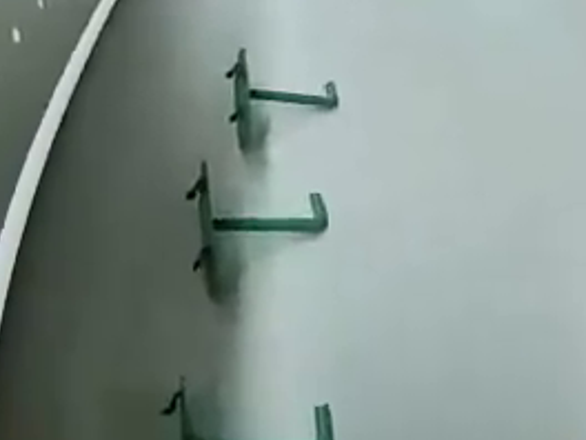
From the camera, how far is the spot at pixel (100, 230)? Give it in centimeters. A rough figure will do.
16 centimeters.
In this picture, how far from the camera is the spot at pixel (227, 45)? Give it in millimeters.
216 millimeters.
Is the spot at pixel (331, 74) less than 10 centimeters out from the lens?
No.
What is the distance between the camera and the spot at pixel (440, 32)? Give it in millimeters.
224 millimeters.
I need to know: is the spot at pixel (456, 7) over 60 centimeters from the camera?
No.
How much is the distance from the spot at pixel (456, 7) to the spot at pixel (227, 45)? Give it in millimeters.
132 millimeters.
